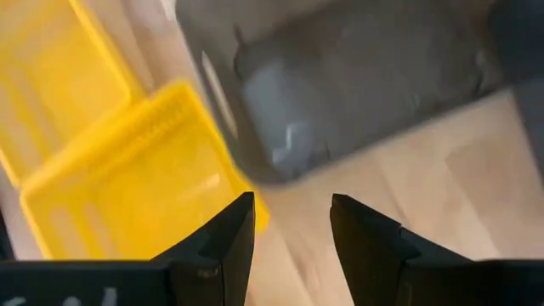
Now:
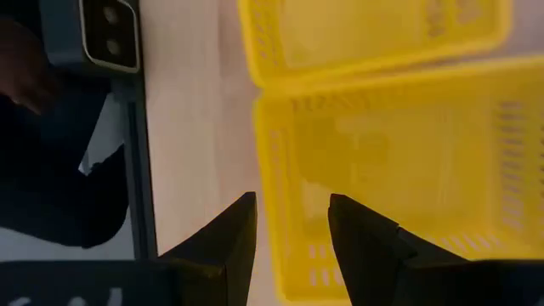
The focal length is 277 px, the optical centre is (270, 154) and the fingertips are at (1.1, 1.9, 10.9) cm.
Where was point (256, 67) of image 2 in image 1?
[12, 171]
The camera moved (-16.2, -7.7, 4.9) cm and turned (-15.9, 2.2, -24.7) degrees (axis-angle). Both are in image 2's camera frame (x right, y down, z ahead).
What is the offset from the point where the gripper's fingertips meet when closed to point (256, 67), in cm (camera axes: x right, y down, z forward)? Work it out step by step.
Match in image 1: (12, 171)
Lens distortion: small
Corrected for the turn = (12, 171) rotated by (15.9, -2.2, 24.7) degrees = (5, -33)
Shift in x = 5 − 256 = -251 px
Pixels from centre = 5 − 270 = -265 px
Depth = (focal length × move right − pixels from centre × move ahead) / shift = (277 × (-16.2) − (-265) × 4.9) / (-251) = (-4487.4 − (-1298.5)) / (-251) = -3188.9 / (-251) = 12.7 cm
Right of the camera = (x − centre x) × depth / focal length = (256 − 270) × 12.7 / 277 = -0.6 cm
Down from the camera = (y − centre y) × depth / focal length = (67 − 154) × 12.7 / 277 = -4.0 cm
From the fingertips = (right, down, depth) − fingertips = (-0.6, -4.0, 12.7) − (1.1, 1.9, 10.9) = (-1.7, -5.9, 1.8) cm
Would closing now pinch that exact spot? no
